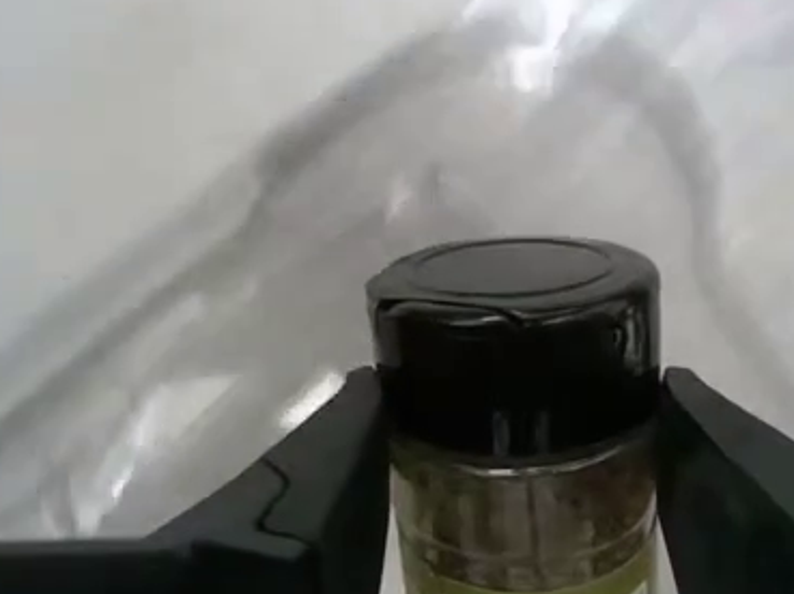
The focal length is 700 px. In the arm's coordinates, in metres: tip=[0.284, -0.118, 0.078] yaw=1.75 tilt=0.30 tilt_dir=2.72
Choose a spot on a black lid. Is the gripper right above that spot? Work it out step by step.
Black lid: pixel (515, 315)
Where the gripper would land: (518, 409)
Gap right in the image ≈ -0.007 m
Gap up in the image ≈ 0.019 m
Image right, in the arm's axes = (cos(yaw), sin(yaw)) = (cos(1.75), sin(1.75)) = (-0.178, 0.984)
Image up, in the arm's axes = (-sin(yaw), cos(yaw)) = (-0.984, -0.178)
Move = gap right · image right + gap up · image up = -0.007 · (-0.178, 0.984) + 0.019 · (-0.984, -0.178) = (-0.017, -0.010) m
Target = tip + move = (0.284, -0.118) + (-0.017, -0.010) = (0.267, -0.128) m
Distance to move = √((-0.017)² + (-0.010)²) = 0.01972 m
Lined up (within 0.02 m)? 0.01972 < 0.02, so yes
